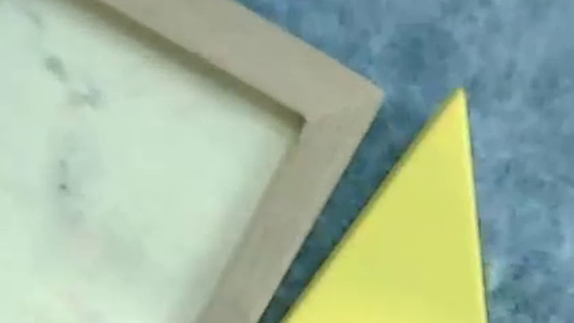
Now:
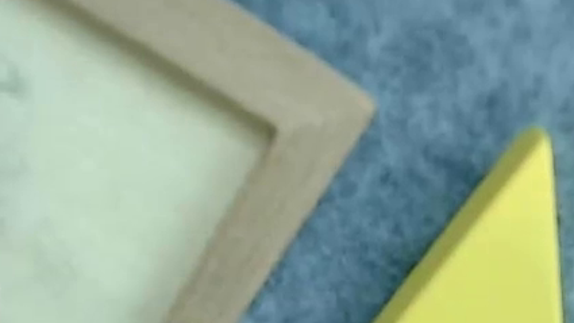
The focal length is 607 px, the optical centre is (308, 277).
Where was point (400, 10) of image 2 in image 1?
[395, 16]
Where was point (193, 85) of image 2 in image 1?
[235, 86]
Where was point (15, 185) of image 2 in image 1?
[91, 181]
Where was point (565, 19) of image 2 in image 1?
[528, 14]
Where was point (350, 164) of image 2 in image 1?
[363, 145]
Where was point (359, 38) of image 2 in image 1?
[363, 40]
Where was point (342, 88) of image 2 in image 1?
[353, 78]
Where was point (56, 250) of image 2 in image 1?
[123, 235]
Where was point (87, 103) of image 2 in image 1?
[149, 108]
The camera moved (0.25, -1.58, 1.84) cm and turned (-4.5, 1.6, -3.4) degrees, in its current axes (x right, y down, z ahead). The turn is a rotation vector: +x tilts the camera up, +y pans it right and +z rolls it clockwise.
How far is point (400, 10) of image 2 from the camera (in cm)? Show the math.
Same point in image 1: (395, 16)
Lens distortion: small
With the camera's turn undone = (395, 16) rotated by (4.5, -1.6, 3.4) degrees = (398, -36)
Disparity in y = -36 − 10 = -46 px
Pixels from centre = -36 − 277 = -313 px
Depth = (focal length × move down − pixels from centre × move ahead) / disparity = (607 × (-1.58) − (-313) × 1.84) / (-46) = (-959.06 − (-575.92)) / (-46) = -383.14 / (-46) = 8.3 cm
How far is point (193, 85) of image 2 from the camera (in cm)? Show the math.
Same point in image 1: (235, 86)
Lens distortion: small
With the camera's turn undone = (235, 86) rotated by (4.5, -1.6, 3.4) degrees = (229, 27)
Disparity in y = 27 − 85 = -58 px
Pixels from centre = 27 − 277 = -250 px
Depth = (focal length × move down − pixels from centre × move ahead) / disparity = (607 × (-1.58) − (-250) × 1.84) / (-58) = (-959.06 − (-460)) / (-58) = -499.06 / (-58) = 8.6 cm
